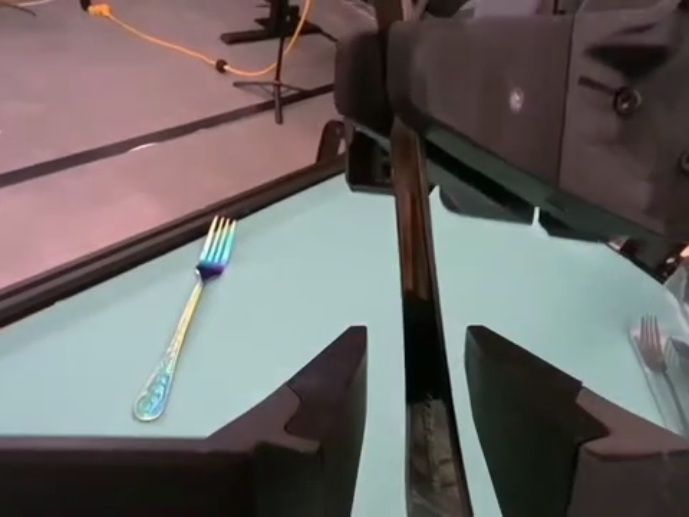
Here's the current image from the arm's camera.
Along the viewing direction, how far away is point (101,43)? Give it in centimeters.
approximately 236.0 cm

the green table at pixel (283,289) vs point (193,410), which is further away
the green table at pixel (283,289)

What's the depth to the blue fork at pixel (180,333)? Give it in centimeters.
approximately 39.2 cm

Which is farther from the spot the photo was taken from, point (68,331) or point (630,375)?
point (630,375)

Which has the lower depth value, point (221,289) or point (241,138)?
point (221,289)

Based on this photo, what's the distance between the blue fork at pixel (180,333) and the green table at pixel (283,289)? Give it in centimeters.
approximately 10.4 cm

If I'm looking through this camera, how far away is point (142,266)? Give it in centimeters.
approximately 43.2 cm

